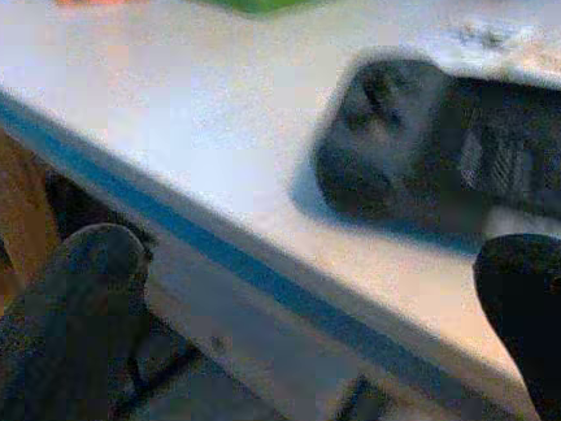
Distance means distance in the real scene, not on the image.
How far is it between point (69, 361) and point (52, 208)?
0.584m

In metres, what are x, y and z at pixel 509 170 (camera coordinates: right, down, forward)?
(0.078, -0.014, 0.180)

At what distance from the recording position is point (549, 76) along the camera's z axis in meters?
0.273

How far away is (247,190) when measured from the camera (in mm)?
223

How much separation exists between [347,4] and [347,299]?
34.8cm

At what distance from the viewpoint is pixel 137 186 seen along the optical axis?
0.817 feet

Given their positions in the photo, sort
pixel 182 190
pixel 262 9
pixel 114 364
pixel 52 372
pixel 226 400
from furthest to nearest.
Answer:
1. pixel 226 400
2. pixel 262 9
3. pixel 182 190
4. pixel 114 364
5. pixel 52 372

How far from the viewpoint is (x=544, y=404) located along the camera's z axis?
0.084 metres

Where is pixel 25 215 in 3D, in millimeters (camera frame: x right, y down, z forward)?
(-285, 5, 582)

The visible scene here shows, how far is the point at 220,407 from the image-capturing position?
88.8 centimetres

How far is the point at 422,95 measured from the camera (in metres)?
0.210

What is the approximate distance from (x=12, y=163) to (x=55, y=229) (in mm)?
99

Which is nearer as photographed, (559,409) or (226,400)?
(559,409)

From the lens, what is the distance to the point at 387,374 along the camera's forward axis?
8.47 inches

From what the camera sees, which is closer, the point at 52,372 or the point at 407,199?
the point at 52,372

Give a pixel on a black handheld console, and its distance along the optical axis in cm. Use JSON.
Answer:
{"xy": [534, 153], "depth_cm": 18.7}

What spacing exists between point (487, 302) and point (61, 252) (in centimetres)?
7.6

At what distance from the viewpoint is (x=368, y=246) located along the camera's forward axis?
19.2 centimetres
